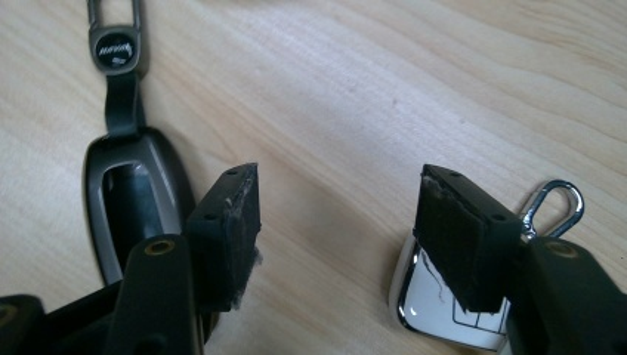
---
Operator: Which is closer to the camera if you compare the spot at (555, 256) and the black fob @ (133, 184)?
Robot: spot at (555, 256)
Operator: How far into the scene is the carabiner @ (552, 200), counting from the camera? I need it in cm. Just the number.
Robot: 15.1
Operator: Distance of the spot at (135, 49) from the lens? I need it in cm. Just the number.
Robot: 13.1
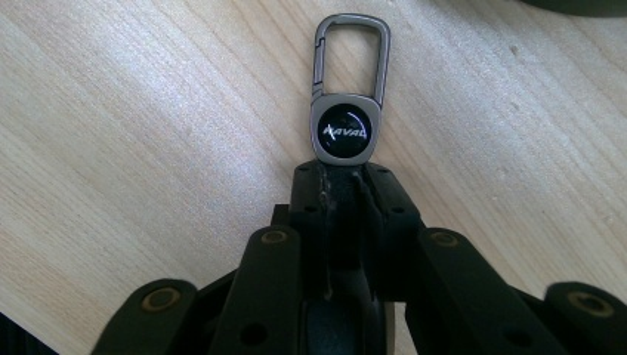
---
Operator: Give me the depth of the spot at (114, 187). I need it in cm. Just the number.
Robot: 10.9
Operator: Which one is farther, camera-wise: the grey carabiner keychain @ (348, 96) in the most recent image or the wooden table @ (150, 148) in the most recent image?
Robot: wooden table
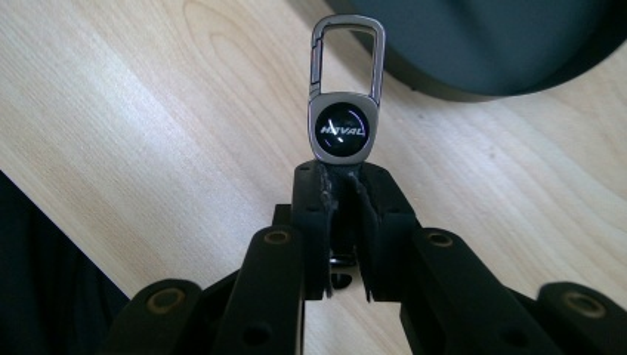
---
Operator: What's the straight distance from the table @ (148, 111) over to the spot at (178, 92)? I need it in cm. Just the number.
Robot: 2.0
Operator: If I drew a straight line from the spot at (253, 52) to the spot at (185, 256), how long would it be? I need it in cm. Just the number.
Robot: 12.1
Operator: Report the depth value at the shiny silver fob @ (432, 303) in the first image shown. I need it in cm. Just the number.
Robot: 13.5
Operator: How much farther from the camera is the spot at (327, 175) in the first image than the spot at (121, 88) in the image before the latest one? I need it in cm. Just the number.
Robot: 4.2
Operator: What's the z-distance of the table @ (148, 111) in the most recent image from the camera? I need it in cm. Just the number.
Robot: 17.6
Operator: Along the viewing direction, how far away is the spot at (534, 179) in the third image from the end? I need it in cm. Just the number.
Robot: 15.1
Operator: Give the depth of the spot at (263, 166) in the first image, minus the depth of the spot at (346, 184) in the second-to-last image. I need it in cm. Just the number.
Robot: 5.4
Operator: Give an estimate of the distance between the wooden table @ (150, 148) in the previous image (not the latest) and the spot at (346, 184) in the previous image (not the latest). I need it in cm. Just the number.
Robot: 6.7
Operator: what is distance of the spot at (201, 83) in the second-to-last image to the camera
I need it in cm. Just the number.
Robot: 10.0
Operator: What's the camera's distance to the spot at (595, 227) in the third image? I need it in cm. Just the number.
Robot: 19.0
